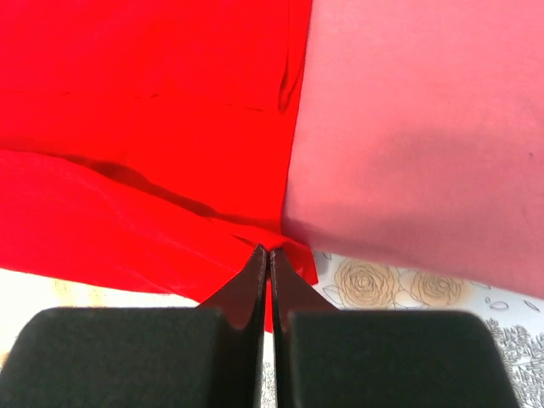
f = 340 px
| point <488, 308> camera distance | 18.9 centimeters. |
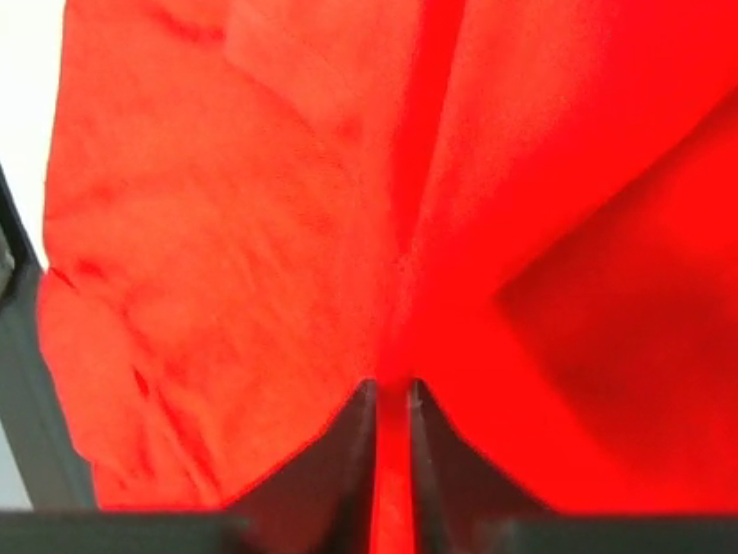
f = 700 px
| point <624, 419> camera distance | 15.4 centimeters. |
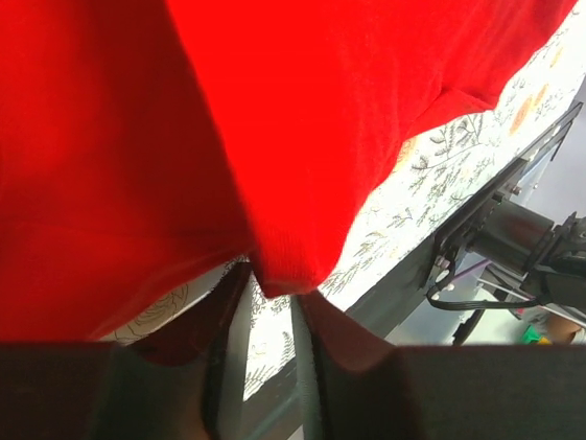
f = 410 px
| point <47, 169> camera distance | 7.8 centimeters. |
